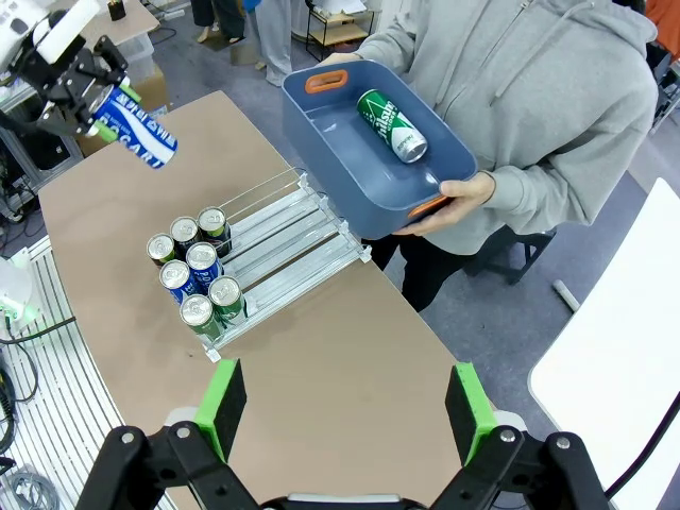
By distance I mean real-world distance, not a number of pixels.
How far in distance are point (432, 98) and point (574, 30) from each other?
0.287m

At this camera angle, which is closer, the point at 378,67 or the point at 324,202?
the point at 378,67

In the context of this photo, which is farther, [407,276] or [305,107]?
[407,276]

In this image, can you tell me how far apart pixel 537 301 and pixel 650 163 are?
2.141m

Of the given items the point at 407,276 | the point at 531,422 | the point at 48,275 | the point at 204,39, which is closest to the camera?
the point at 48,275

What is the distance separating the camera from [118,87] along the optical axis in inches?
15.18

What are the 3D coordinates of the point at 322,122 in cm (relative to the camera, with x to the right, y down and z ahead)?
(-2.9, -24.9, 64.3)

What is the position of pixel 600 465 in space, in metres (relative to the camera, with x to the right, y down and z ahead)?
(0.598, 0.461, 0.635)

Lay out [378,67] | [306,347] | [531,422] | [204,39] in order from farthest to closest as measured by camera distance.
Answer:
[204,39]
[531,422]
[306,347]
[378,67]

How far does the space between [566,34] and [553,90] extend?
0.090 m

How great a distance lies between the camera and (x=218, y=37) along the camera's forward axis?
8.102 ft

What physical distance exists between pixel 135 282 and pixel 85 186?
0.330m

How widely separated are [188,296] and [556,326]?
6.048 feet

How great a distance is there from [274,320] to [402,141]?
0.397 meters

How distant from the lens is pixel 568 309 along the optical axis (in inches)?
71.24

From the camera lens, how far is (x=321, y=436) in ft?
2.068

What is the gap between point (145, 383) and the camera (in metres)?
0.633

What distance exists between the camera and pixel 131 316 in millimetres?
685

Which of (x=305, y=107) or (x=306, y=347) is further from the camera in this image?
(x=306, y=347)

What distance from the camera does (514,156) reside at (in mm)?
566

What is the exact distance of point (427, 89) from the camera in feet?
2.059

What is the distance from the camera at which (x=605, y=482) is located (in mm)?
616

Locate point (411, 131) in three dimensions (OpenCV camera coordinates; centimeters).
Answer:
(11.6, -21.0, 57.3)
